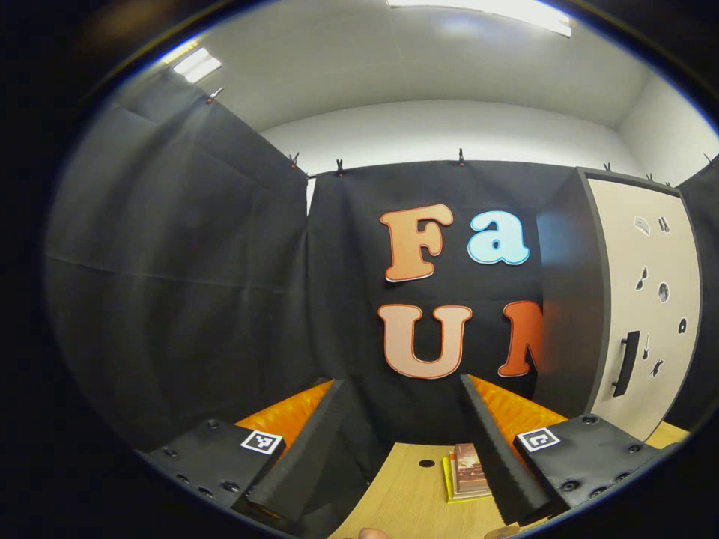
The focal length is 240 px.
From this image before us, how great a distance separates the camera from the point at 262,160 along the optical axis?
73.1cm

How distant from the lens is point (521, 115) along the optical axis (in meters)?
0.874

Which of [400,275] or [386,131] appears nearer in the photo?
[400,275]

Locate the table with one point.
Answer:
[401, 495]

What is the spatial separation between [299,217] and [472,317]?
818mm

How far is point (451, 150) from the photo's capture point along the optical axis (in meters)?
0.924

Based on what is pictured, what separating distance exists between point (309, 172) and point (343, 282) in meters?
0.652

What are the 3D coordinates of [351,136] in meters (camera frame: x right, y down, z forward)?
(-0.073, -0.787, 1.078)

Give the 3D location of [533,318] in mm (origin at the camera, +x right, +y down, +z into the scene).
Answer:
(551, 183, 603)

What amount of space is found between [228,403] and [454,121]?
1.635 m

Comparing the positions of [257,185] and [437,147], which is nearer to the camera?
[257,185]

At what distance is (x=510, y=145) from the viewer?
2.814ft

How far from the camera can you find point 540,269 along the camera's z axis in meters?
0.641

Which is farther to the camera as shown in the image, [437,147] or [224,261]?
[437,147]

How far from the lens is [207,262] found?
21.68 inches

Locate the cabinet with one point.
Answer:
(640,300)

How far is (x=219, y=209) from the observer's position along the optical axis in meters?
0.584

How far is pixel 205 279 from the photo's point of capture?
0.540 m

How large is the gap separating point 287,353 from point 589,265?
91.7 centimetres
